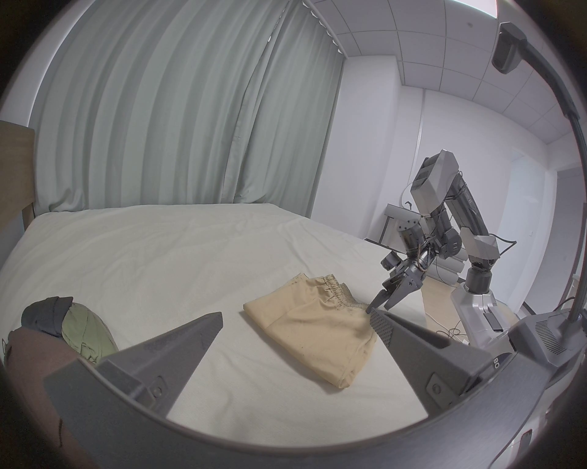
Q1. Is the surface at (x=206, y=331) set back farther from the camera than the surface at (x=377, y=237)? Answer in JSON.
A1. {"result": false}

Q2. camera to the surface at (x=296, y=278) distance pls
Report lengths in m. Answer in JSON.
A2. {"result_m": 0.455}

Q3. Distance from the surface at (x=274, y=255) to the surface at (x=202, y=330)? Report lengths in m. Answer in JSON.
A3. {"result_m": 0.524}

